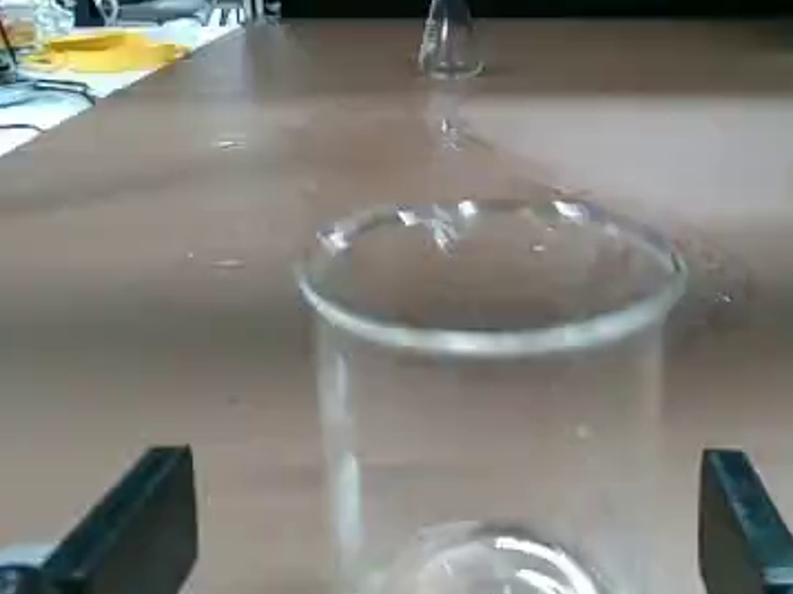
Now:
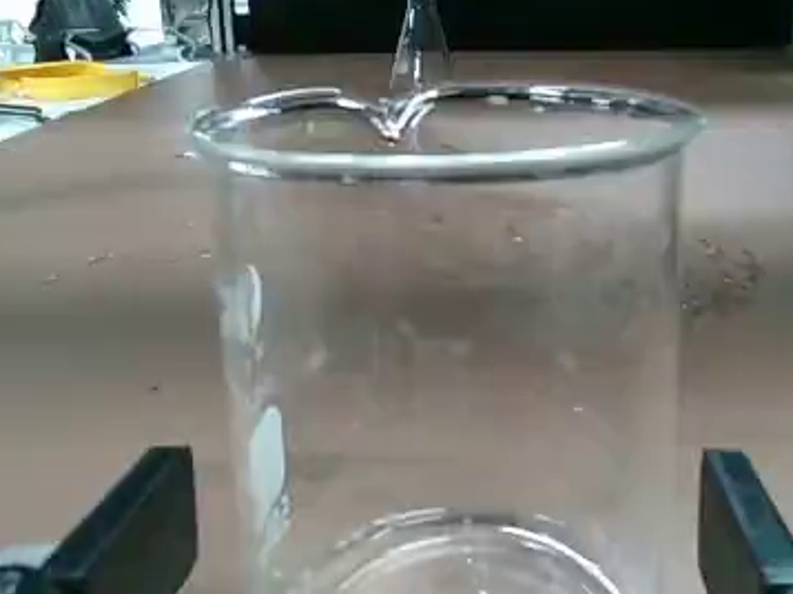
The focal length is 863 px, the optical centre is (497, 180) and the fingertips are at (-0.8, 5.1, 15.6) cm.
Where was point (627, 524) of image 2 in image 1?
[622, 542]
